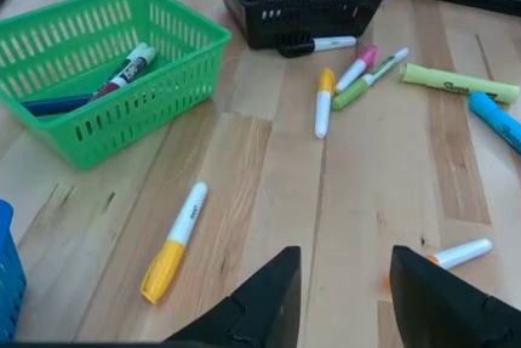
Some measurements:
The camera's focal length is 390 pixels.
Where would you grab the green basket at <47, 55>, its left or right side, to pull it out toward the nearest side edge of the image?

left

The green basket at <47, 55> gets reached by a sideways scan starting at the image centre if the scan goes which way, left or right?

left

